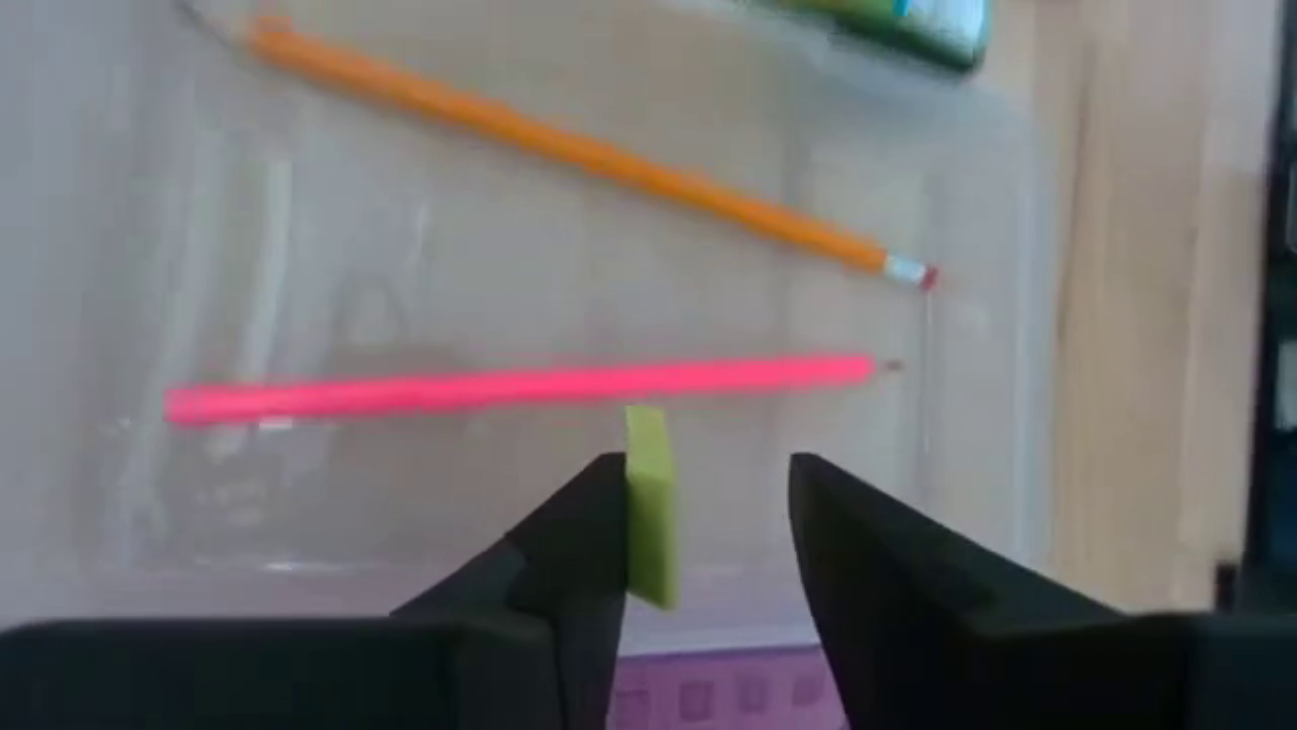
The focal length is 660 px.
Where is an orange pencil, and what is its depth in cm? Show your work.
Location: (588, 151)
Opposite edges: (247, 30), (928, 285)
Span in the image = √((928 - 247)² + (285 - 30)²) = 727 px
Real span ≈ 18.0 cm
Depth = focal length × real span / span in the image = 660 × 18.0 / 727 = 16.3 cm
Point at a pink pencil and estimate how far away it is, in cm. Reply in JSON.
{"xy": [507, 386], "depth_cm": 14.6}
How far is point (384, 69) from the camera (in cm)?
13.8
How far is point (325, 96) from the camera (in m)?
0.138
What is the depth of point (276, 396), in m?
0.130
